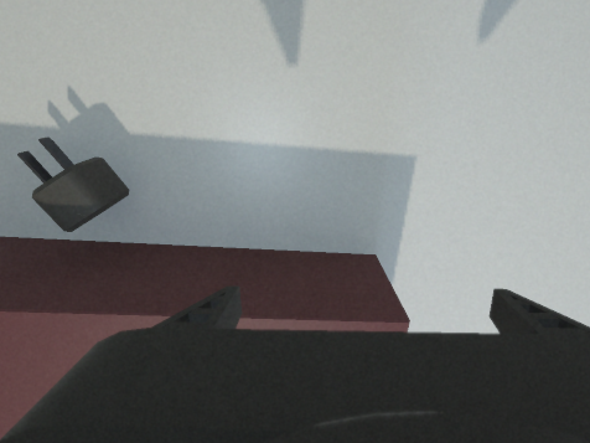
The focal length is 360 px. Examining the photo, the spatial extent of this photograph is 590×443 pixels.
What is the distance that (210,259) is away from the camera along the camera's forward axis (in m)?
0.20

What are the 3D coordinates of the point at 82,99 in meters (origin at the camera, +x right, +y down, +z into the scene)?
(-0.106, -0.061, 0.190)

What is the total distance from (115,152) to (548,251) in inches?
10.58

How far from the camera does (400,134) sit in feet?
0.65

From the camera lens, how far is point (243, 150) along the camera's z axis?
20.0 cm

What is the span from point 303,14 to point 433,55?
6.9cm

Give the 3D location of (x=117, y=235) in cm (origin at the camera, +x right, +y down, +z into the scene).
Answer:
(-10.3, 0.8, 21.6)

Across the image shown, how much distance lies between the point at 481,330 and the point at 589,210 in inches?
4.12

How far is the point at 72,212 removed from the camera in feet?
0.58

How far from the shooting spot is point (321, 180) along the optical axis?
0.675 feet

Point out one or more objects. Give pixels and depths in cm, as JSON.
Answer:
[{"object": "charger", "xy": [74, 187], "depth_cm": 17.2}, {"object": "box", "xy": [79, 298], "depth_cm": 16.0}]

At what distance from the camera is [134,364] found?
5.7 centimetres

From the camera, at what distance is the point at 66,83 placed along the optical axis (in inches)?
7.39

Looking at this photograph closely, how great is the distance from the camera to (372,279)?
7.49 inches

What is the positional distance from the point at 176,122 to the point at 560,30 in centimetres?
20.6
